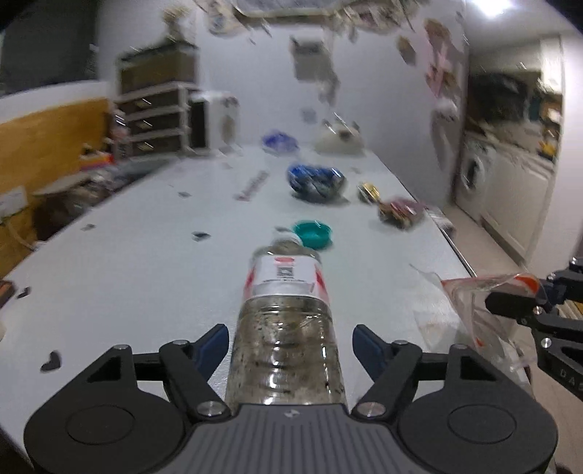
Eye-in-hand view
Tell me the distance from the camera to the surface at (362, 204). Roughly 19.2 in.
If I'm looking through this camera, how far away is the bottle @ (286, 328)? 5.2 in from the camera.
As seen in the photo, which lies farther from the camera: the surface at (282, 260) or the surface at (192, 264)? The surface at (192, 264) sits farther back.
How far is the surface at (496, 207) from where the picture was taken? Roughly 76.7 in from the viewpoint.
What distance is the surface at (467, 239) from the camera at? Looks like 78.5 in.
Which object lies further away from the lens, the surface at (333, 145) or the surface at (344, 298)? Probably the surface at (333, 145).
